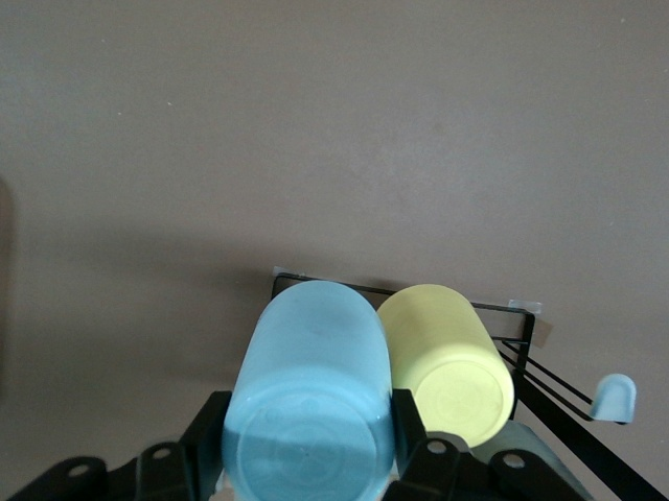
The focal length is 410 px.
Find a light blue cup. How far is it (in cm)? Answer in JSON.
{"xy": [307, 428], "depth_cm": 12.3}
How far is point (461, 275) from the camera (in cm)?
35.6
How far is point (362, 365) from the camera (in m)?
0.14
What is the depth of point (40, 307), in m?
0.34
